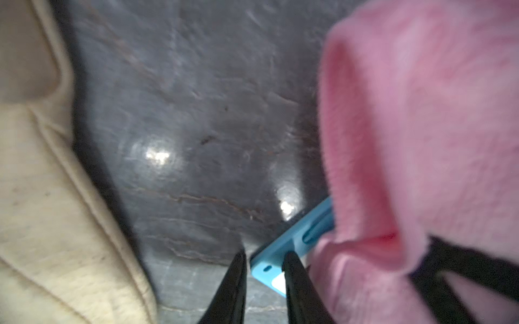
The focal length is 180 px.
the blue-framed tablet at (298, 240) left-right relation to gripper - right
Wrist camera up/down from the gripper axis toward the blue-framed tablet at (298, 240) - up
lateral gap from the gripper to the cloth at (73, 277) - 7.4 centimeters to the left
